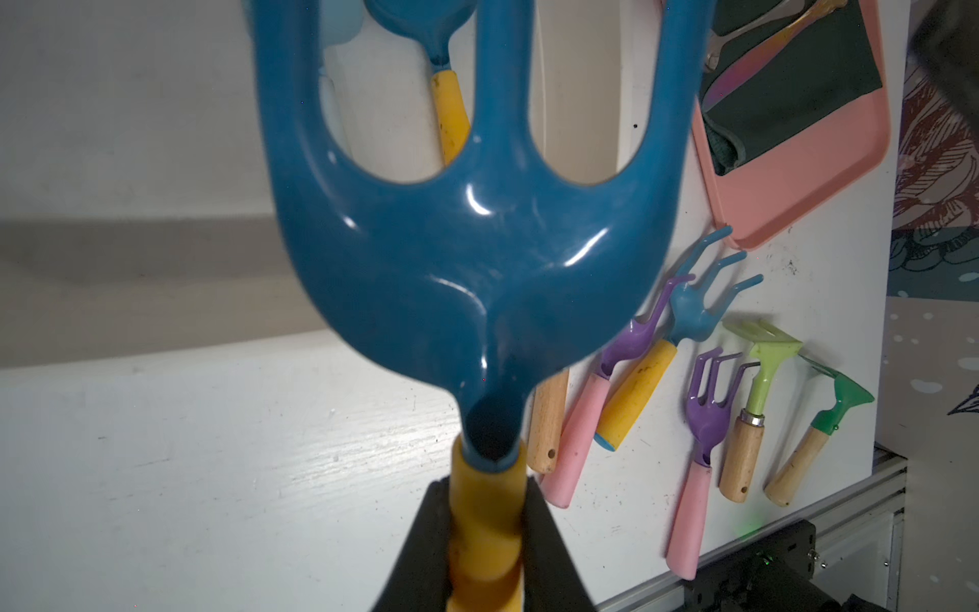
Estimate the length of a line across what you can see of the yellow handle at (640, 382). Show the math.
Physical size ≈ 10.2 cm
Opposite edges: (600, 443), (668, 342)
Apparent size = √((668 - 600)² + (443 - 342)²) = 122 px
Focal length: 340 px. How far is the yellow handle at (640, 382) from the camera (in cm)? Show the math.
Depth = focal length × physical size / apparent size = 340 × 10.2 / 122 = 28.4 cm
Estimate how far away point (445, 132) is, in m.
0.22
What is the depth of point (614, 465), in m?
0.31
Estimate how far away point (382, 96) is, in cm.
21.7
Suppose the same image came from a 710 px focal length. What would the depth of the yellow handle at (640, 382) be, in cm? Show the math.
Depth = focal length × physical size / apparent size = 710 × 10.2 / 122 = 59.4 cm
